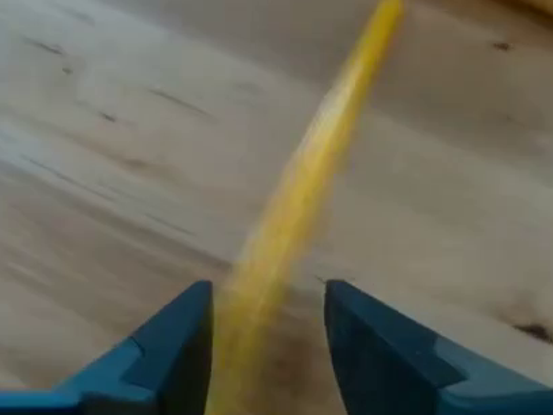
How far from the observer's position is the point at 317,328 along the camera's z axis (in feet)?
0.388

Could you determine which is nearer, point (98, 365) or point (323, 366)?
point (98, 365)

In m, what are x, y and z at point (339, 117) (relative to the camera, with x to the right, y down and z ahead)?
(0.018, -0.027, 0.135)

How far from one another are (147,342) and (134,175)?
0.208ft

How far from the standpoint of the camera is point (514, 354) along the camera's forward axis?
0.407 ft

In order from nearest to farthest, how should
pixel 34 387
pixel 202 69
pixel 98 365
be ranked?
pixel 98 365
pixel 34 387
pixel 202 69

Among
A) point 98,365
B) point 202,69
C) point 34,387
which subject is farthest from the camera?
point 202,69

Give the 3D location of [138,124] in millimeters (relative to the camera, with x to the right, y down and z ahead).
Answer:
(-40, -24, 126)

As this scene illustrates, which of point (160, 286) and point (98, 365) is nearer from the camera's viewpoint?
point (98, 365)

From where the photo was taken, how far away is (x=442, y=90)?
0.143 metres

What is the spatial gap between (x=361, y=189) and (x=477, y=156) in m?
0.038

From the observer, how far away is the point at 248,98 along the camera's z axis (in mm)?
133

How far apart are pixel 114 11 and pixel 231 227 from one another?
0.254 feet

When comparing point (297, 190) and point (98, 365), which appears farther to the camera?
point (297, 190)

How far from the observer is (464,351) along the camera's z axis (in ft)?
0.236

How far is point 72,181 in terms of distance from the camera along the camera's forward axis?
0.388 ft

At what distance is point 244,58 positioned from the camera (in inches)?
5.36

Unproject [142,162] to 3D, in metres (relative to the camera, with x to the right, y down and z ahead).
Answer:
(-0.038, -0.013, 0.123)

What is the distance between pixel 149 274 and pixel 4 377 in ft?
0.146

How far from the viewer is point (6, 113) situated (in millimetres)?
121

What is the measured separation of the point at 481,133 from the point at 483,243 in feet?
0.112

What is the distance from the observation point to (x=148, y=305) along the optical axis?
11.3cm

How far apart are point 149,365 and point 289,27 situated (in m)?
0.114
